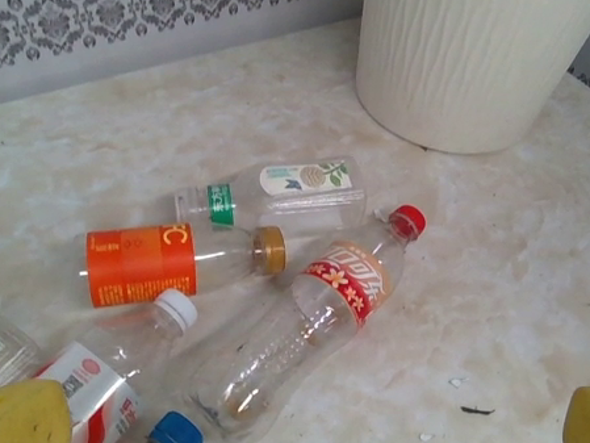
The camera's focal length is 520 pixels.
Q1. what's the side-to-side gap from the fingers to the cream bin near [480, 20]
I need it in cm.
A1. Right by 13.9 centimeters

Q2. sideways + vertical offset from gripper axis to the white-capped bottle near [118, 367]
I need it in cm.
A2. Left by 12.4 centimeters, then down by 15.1 centimeters

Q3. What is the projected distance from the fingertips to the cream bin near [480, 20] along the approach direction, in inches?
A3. Approximately 15.8 inches

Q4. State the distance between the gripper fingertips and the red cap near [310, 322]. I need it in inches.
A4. Approximately 10.9 inches

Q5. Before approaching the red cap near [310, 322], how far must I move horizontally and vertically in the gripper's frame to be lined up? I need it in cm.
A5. Left by 0.4 centimeters, then down by 15.4 centimeters

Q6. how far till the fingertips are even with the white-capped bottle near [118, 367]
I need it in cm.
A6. Approximately 17.9 centimeters

